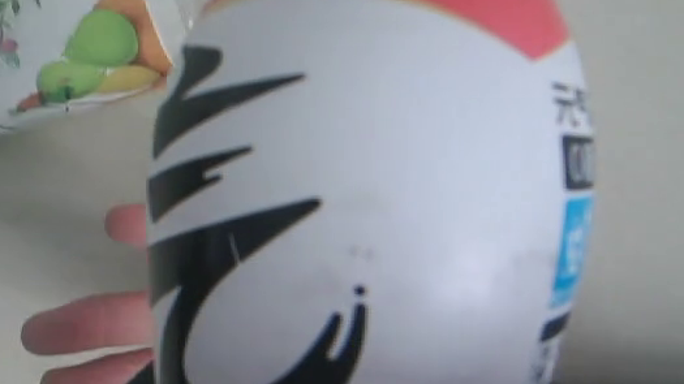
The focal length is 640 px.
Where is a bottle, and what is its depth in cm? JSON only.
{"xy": [373, 181], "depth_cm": 6.3}
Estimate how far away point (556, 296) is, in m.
0.071
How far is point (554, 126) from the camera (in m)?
0.069
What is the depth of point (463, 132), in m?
0.064
